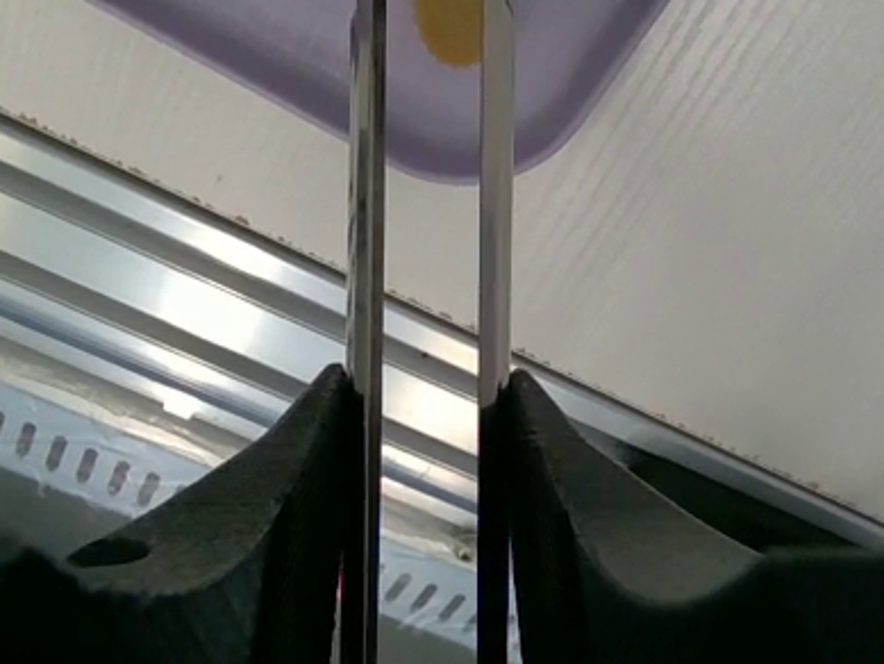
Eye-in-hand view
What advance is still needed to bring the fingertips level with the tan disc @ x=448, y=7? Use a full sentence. The fingertips would draw even with the tan disc @ x=448, y=7 after a forward move of 9.6 centimetres.
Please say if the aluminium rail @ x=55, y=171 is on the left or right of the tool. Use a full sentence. In this image, the aluminium rail @ x=55, y=171 sits on the gripper's left.
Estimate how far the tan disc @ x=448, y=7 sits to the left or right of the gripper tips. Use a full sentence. The side-to-side move that centers the gripper on the tan disc @ x=448, y=7 is 0.3 centimetres right.
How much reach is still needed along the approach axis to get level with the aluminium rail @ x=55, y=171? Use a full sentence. The forward distance from the fingertips along the gripper's axis to the aluminium rail @ x=55, y=171 is 10.3 centimetres.
